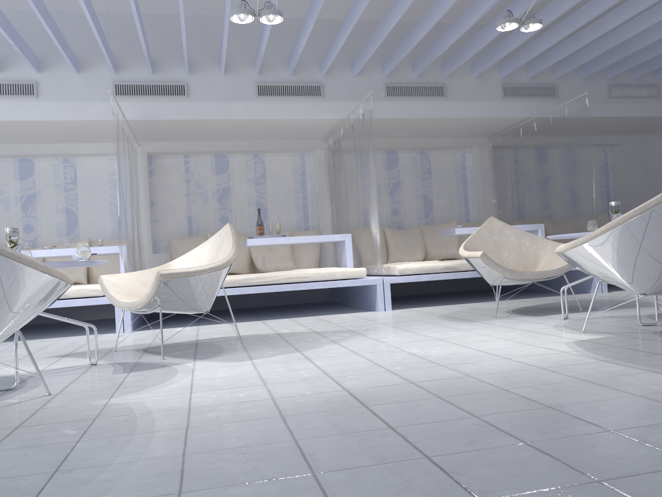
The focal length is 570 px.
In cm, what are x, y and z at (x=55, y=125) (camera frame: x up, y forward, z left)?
(122, 572, 275)

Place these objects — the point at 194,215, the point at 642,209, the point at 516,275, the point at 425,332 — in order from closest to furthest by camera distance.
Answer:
1. the point at 642,209
2. the point at 425,332
3. the point at 516,275
4. the point at 194,215

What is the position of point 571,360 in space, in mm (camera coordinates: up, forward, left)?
(-448, 2287, -958)

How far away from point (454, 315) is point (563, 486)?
3.32 metres

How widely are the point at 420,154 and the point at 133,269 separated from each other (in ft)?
13.3

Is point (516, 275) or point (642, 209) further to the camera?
point (516, 275)

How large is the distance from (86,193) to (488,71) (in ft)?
15.9

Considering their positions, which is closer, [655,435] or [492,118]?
[655,435]

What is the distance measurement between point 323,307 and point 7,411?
13.6 ft

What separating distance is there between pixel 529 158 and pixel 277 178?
3030mm

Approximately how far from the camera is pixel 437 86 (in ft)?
20.9

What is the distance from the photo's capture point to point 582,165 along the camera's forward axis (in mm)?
5781

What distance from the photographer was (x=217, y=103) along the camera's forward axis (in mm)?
5866

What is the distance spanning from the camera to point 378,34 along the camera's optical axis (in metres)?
5.26

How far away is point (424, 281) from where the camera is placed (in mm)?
7329

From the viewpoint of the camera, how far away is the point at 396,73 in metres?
6.30

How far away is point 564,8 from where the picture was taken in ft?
15.9

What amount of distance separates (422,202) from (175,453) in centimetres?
646

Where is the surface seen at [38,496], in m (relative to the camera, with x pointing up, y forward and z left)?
(-0.52, 1.20, 0.61)

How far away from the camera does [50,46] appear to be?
5542mm

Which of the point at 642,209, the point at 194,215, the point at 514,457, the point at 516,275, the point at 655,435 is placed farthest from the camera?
the point at 194,215

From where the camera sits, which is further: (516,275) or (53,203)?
(53,203)

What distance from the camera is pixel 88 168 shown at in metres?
6.70
